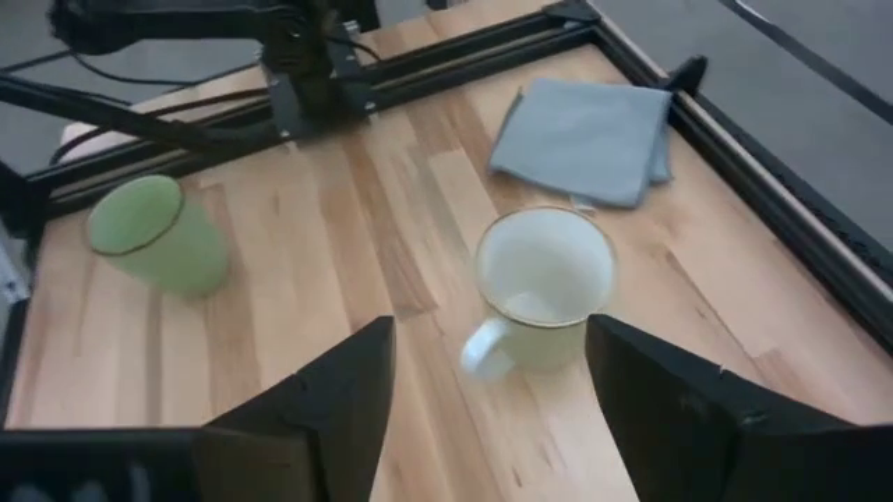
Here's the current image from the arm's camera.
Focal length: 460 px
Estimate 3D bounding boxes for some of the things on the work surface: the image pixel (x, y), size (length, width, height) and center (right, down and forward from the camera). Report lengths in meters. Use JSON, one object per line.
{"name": "gray cloth", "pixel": [593, 142], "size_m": [0.177, 0.153, 0.024], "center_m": [0.152, -0.123, 0.495]}

